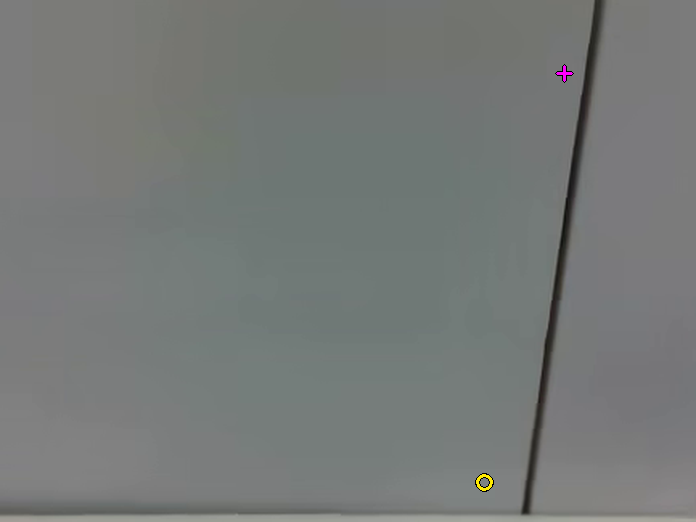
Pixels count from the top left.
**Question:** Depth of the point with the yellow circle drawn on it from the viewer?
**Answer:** 578 mm

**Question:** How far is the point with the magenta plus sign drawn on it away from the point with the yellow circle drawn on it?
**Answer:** 254 mm

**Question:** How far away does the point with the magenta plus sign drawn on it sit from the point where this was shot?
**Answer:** 449 mm

